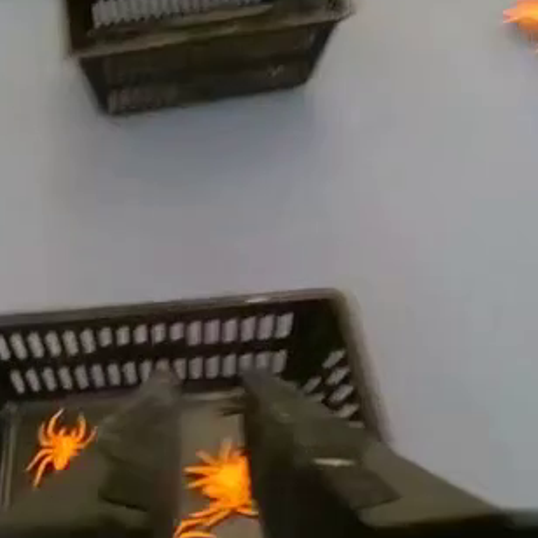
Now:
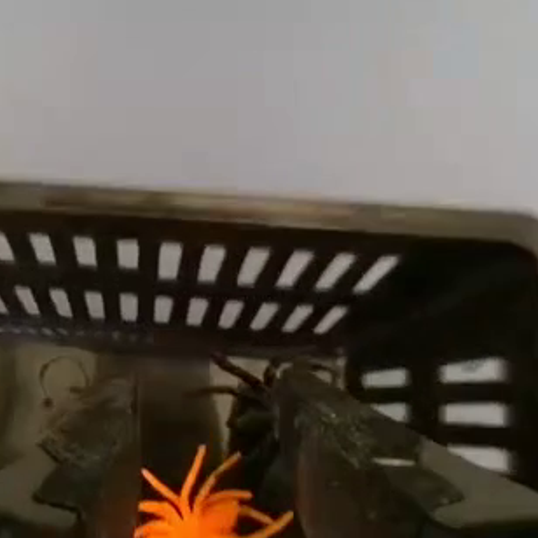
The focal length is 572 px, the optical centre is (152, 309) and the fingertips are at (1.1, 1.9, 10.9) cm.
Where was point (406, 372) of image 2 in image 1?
[318, 380]
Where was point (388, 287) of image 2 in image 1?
[294, 332]
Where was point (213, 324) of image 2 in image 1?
[220, 371]
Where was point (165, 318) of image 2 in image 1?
[197, 372]
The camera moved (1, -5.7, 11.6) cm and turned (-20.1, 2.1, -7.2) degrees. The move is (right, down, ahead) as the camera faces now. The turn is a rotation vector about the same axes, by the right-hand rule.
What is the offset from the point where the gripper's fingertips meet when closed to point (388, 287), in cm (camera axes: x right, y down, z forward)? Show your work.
Same point in image 1: (294, 332)
Lens distortion: small
Without the rotation = (294, 332) rotated by (20.1, -2.1, 7.2) degrees = (286, 144)
Disparity in y = 144 − 287 = -143 px
Pixels from centre = 144 − 309 = -165 px
Depth = (focal length × move down − pixels from centre × move ahead) ÷ disparity = (572 × (-5.7) − (-165) × 11.6) ÷ (-143) = (-3260.4 − (-1914)) ÷ (-143) = -1346.4 ÷ (-143) = 9.4 cm
Right of the camera = (x − centre x) × depth ÷ focal length = (388 − 152) × 9.4 ÷ 572 = 3.9 cm
Down from the camera = (y − centre y) × depth ÷ focal length = (287 − 309) × 9.4 ÷ 572 = -0.4 cm
Offset = (right, down, depth) − fingertips = (3.9, -0.4, 9.4) − (1.1, 1.9, 10.9) = (2.8, -2.3, -1.5) cm
Would the fingertips close on that exact spot? no
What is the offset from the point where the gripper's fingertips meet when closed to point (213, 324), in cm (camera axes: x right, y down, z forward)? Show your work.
Same point in image 1: (220, 371)
Lens distortion: small
Without the rotation = (220, 371) rotated by (20.1, -2.1, 7.2) degrees = (204, 175)
Disparity in y = 175 − 324 = -149 px
Pixels from centre = 175 − 309 = -134 px
Depth = (focal length × move down − pixels from centre × move ahead) ÷ disparity = (572 × (-5.7) − (-134) × 11.6) ÷ (-149) = (-3260.4 − (-1554.4)) ÷ (-149) = -1706 ÷ (-149) = 11.4 cm
Right of the camera = (x − centre x) × depth ÷ focal length = (213 − 152) × 11.4 ÷ 572 = 1.2 cm
Down from the camera = (y − centre y) × depth ÷ focal length = (324 − 309) × 11.4 ÷ 572 = 0.3 cm
Offset = (right, down, depth) − fingertips = (1.2, 0.3, 11.4) − (1.1, 1.9, 10.9) = (0.1, -1.6, 0.5) cm
Would the fingertips close on that exact spot? maybe
